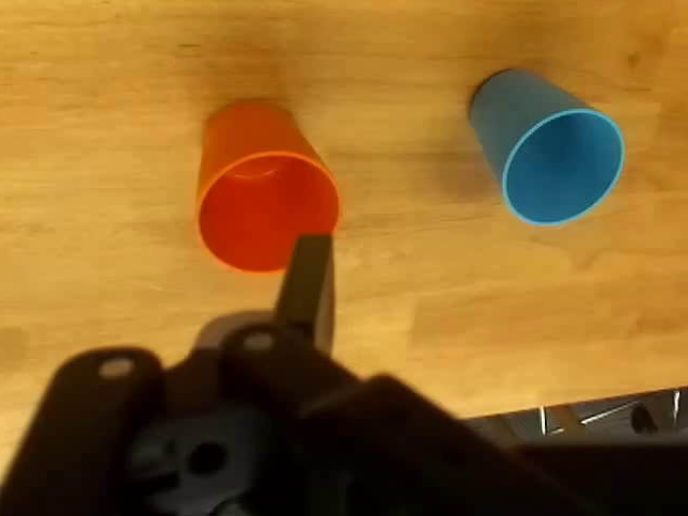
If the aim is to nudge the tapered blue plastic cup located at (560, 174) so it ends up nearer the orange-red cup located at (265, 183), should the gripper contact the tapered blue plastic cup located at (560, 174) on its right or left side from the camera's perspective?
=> right
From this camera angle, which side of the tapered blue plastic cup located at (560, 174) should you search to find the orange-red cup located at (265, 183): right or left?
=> left
